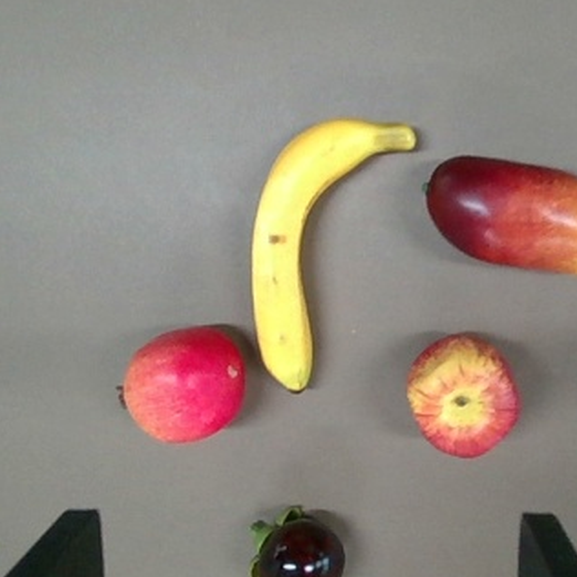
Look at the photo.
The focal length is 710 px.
**Question:** Does the streaked apple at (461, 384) measure less than 3 cm in width?
**Answer:** no

**Question:** The plain red fruit at (185, 384) is where the streaked apple has to end up. Which way does it move, left or right?
**Answer:** left

**Question:** On screen, must the plain red fruit at (185, 384) move down or up to reach the banana?
**Answer:** up

**Question:** Look at the banana: is the plain red fruit at (185, 384) to its left or its right in the photo?
**Answer:** left

**Question:** What horizontal direction, left or right, takes the small dark fruit at (298, 566) to the streaked apple in this picture?
**Answer:** right

**Question:** Which way does the small dark fruit at (298, 566) have to go in the picture to reach the streaked apple? Up or down?
**Answer:** up

